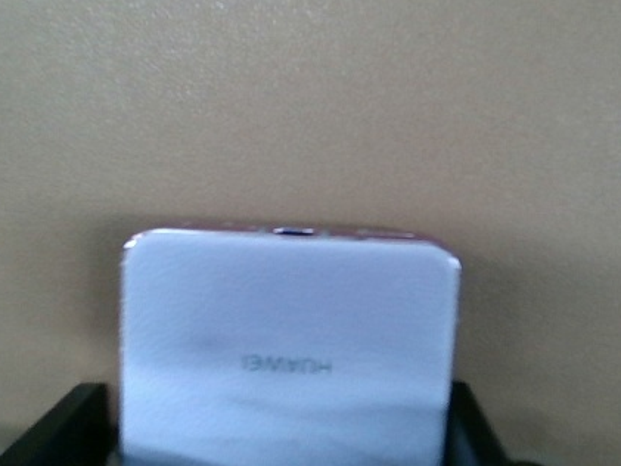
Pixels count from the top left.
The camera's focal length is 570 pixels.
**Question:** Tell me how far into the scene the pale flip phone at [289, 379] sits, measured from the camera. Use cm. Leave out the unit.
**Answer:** 12.7

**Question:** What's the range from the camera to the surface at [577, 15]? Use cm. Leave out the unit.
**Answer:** 13.6

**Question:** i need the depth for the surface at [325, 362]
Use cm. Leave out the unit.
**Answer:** 12.6

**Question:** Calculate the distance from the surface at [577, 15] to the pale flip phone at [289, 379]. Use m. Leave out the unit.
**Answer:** 0.111

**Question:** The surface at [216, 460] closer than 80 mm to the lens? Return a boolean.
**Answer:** False

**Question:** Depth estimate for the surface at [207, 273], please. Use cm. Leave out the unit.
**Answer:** 12.2

